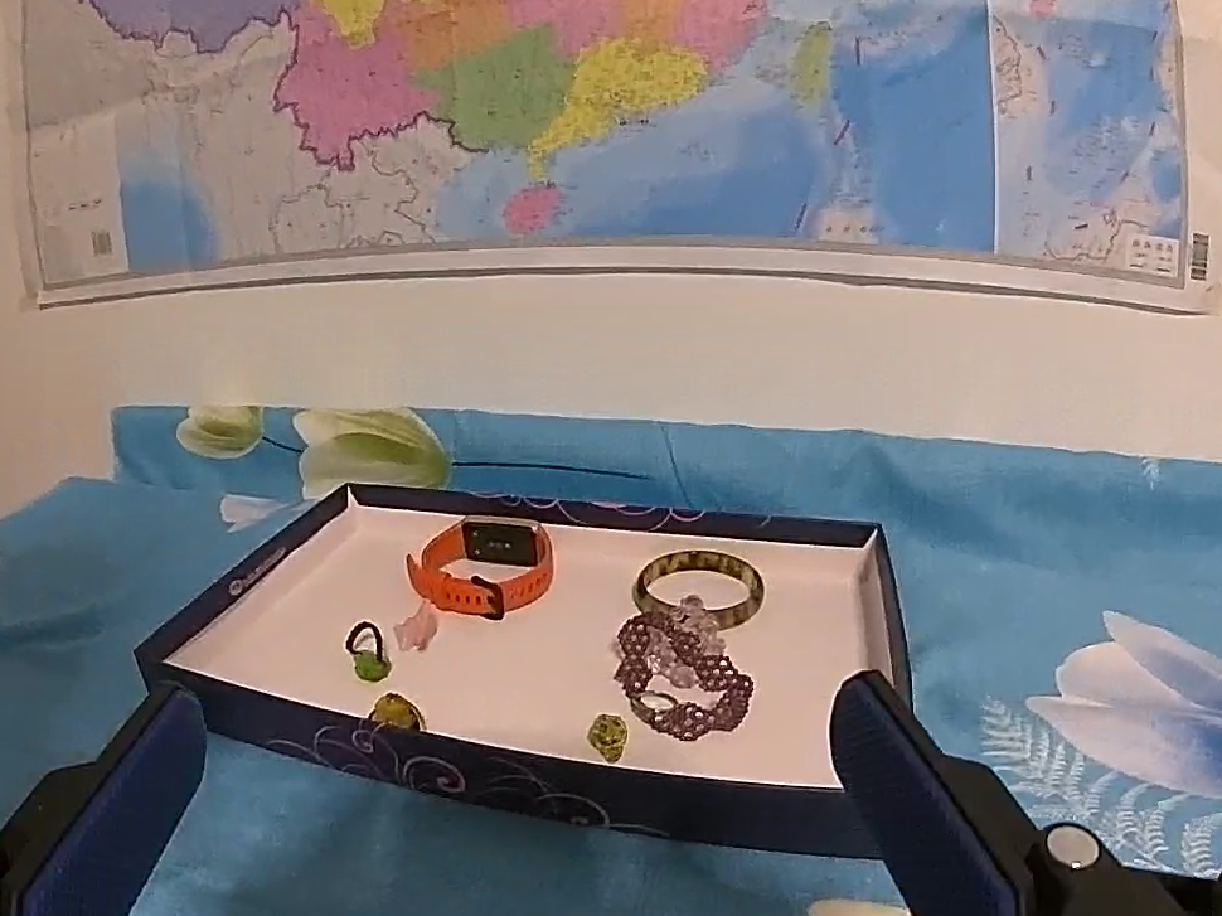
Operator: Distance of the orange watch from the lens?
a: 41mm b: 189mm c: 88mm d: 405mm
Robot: d
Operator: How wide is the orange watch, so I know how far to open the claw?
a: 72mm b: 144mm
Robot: a
